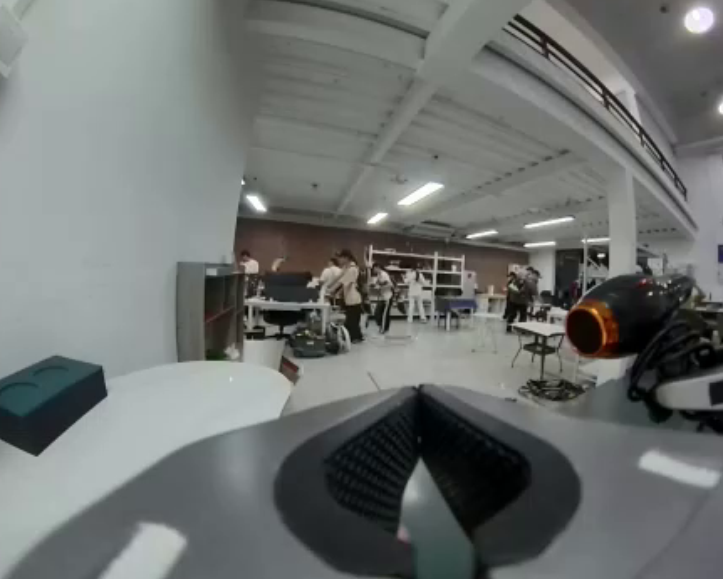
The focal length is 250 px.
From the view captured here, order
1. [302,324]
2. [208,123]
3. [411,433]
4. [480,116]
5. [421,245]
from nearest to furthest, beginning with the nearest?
[411,433]
[208,123]
[480,116]
[302,324]
[421,245]

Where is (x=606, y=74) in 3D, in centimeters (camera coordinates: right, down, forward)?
(249.2, -227.3, 132.7)

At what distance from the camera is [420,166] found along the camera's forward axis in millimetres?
3214

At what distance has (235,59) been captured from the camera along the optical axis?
1072 mm

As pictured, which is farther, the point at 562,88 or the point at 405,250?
the point at 405,250

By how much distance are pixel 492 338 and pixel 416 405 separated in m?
4.970

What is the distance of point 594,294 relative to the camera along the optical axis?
0.182 meters

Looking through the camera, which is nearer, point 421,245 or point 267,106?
point 267,106

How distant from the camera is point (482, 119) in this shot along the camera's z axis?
192.9 cm

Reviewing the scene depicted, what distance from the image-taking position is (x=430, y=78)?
1258mm

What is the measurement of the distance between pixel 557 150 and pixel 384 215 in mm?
3205

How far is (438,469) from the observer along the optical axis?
0.293ft

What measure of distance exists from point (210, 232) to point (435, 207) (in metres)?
3.884

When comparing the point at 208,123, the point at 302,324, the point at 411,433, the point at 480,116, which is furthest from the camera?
the point at 302,324

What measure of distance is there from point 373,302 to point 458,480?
4.707 metres

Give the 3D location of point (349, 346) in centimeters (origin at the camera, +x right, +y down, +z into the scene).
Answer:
(-19.8, 91.6, 407.5)

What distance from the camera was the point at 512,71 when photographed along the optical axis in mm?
1177

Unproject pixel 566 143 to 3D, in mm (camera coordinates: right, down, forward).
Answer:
(1882, -1370, 1659)

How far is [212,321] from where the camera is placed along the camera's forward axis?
4.465 ft

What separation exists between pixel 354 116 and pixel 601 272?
3699 millimetres

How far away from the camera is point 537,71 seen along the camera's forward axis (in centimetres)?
116.9

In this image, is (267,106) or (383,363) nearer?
(267,106)

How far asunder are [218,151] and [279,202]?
11.981 feet
